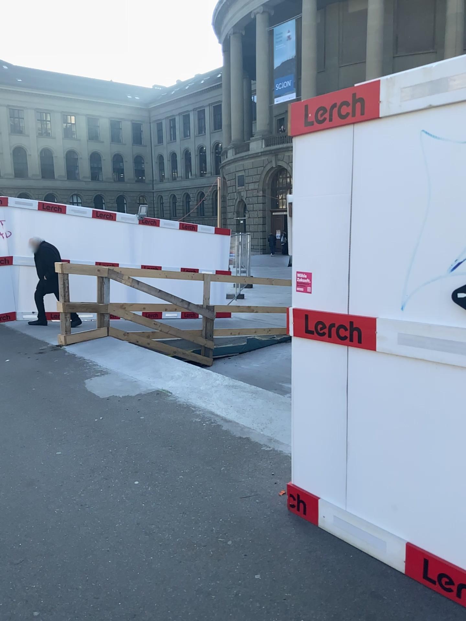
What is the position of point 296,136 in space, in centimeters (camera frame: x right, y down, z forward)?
(31, -81, 247)

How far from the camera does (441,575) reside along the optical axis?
2107mm

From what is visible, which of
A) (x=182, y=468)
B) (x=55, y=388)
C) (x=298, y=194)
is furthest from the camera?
(x=55, y=388)

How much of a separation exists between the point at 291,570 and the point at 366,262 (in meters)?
1.42

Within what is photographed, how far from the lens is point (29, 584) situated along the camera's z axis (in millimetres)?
2262

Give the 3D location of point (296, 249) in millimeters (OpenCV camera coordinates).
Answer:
(320, -269, 2566)

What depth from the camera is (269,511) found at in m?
2.76

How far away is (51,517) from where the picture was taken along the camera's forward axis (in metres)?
2.78

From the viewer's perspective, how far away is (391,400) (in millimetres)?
2227

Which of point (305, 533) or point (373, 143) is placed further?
point (305, 533)

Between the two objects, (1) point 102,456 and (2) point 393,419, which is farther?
(1) point 102,456

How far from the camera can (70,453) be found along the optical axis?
11.5 ft

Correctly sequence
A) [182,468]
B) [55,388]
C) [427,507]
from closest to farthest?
1. [427,507]
2. [182,468]
3. [55,388]

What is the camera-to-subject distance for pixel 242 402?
4.39 metres

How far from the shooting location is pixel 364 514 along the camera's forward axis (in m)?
2.41

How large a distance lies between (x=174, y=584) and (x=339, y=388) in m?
1.14

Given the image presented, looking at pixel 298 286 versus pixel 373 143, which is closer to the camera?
pixel 373 143

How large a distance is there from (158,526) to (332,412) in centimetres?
108

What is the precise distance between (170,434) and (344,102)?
102 inches

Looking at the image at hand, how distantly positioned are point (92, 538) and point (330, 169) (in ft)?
7.02

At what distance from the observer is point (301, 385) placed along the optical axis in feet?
8.73

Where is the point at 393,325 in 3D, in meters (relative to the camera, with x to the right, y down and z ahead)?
(0.68, 0.09, 2.16)

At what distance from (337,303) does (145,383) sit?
2.93 meters
